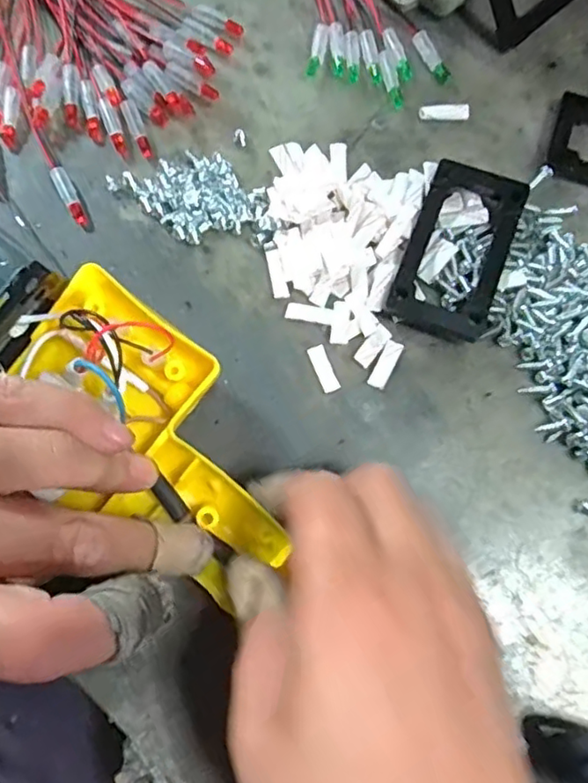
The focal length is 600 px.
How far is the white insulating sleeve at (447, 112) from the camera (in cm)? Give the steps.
Endpoints: (418, 112), (470, 112)
True span ≈ 2.4 cm
Span in the image = 470 - 418 = 52 px
Distance = focal length × true span / span in the image = 600 × 2.4 / 52 = 27.7 cm
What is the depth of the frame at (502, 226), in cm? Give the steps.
Endpoints: (482, 170), (429, 334)
True span ≈ 7.3 cm
Span in the image = √((482 - 429)² + (334 - 170)²) = 172 px
Distance = focal length × true span / span in the image = 600 × 7.3 / 172 = 25.5 cm
